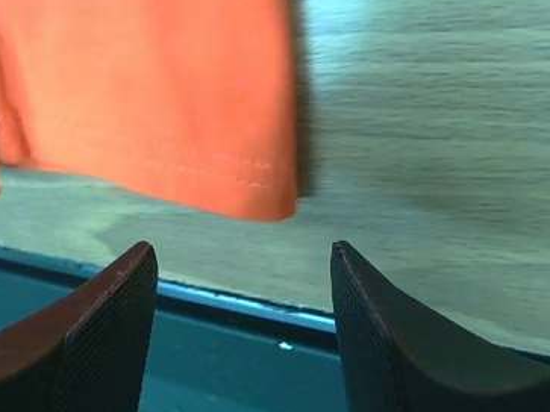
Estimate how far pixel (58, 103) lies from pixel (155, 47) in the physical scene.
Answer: 5.0 cm
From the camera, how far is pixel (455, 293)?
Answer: 17.4 cm
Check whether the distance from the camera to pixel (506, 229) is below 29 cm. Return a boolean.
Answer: True
